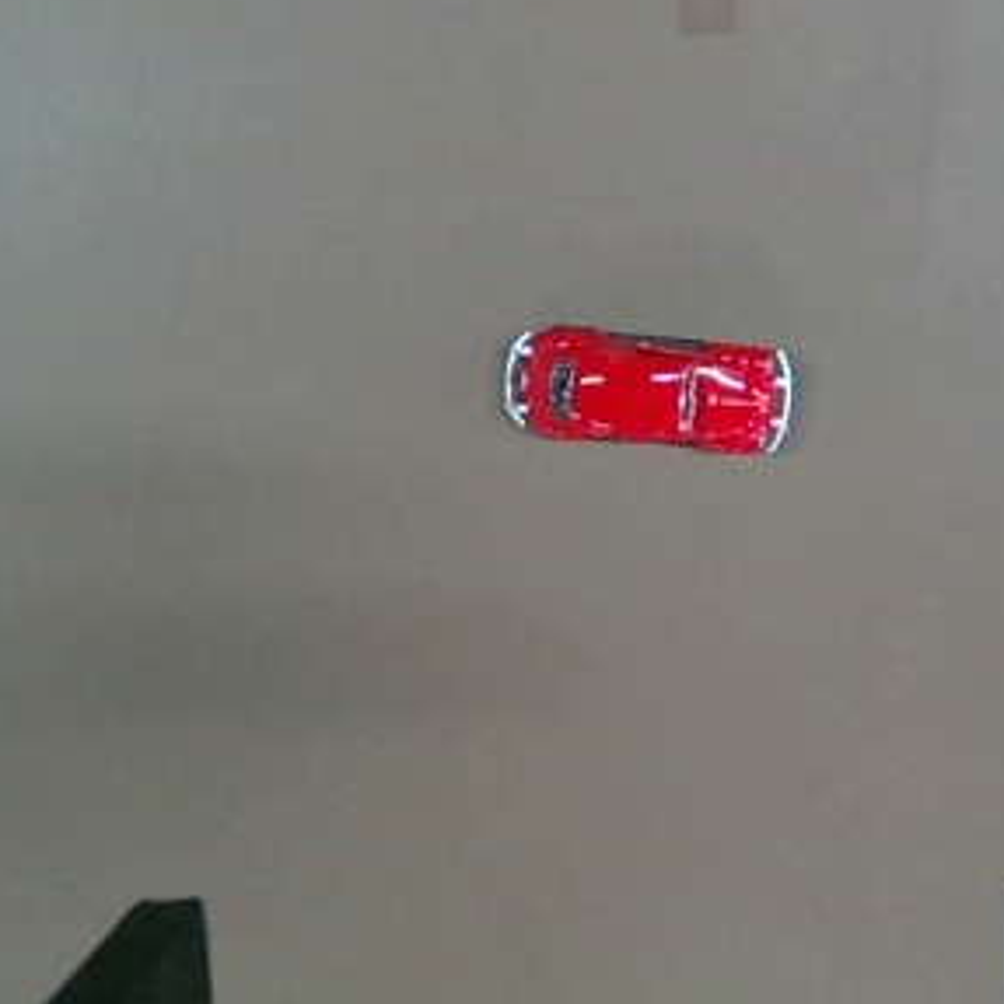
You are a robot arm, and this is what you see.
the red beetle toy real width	4.3 cm.
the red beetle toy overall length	11.8 cm.
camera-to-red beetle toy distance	54.2 cm.
